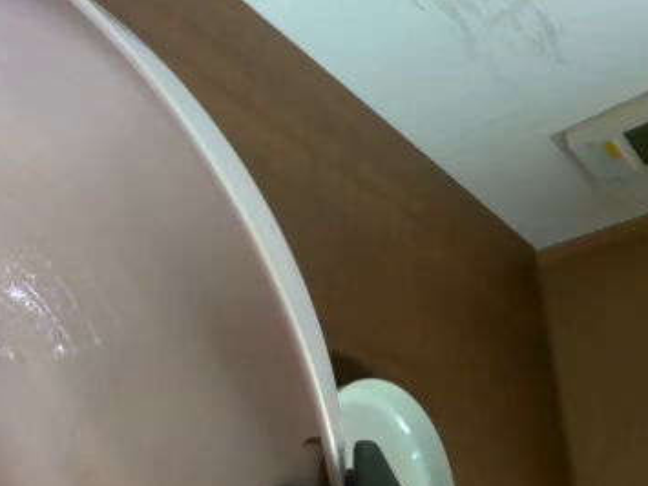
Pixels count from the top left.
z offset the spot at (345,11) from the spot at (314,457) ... 0.46 meters
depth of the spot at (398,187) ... 0.64 meters
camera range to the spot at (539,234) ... 0.86 meters
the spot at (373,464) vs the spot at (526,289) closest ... the spot at (373,464)
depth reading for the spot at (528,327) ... 0.78 meters
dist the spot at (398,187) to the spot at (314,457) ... 0.57 meters
